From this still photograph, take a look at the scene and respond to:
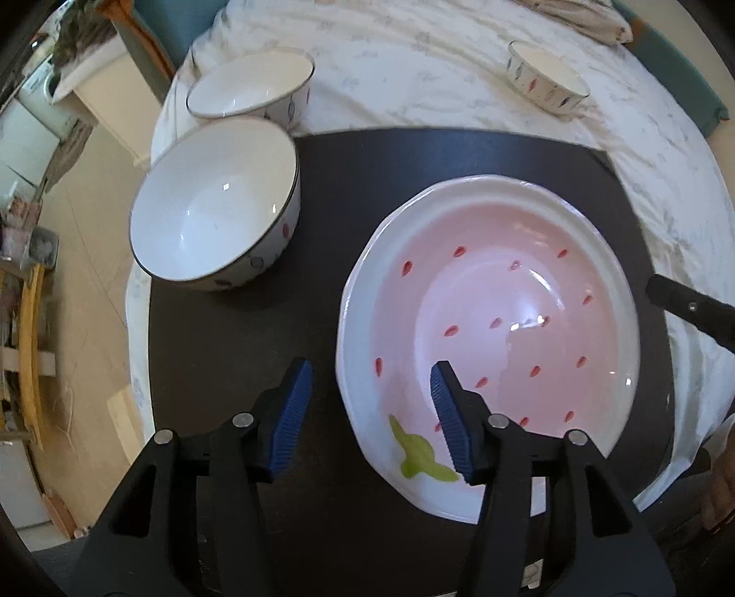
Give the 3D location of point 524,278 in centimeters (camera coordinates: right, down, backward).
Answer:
(9.7, -1.1, -16.0)

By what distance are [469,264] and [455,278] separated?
1.3 centimetres

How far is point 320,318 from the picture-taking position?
0.174 m

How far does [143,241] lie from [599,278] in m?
0.287

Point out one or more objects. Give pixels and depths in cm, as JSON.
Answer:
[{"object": "white patterned cloth", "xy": [414, 74], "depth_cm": 24.0}, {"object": "green leaf", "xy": [418, 454], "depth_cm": 11.9}, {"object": "dark rectangular mat", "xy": [239, 349], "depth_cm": 16.7}]

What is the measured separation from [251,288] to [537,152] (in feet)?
0.922

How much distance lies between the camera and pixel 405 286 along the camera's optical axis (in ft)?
0.484

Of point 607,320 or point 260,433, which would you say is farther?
point 607,320

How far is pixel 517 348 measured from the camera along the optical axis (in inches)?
5.90

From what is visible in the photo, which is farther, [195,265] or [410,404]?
[195,265]

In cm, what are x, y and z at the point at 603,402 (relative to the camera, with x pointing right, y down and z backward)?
(15.2, 7.0, -12.8)

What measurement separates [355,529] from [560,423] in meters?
0.149

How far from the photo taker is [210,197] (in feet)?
0.535

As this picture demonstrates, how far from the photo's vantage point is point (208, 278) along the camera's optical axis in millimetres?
118

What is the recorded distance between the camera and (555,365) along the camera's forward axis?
14.6cm

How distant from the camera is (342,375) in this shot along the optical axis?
119 mm

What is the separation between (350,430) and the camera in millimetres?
157

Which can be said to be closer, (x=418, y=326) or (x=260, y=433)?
(x=260, y=433)
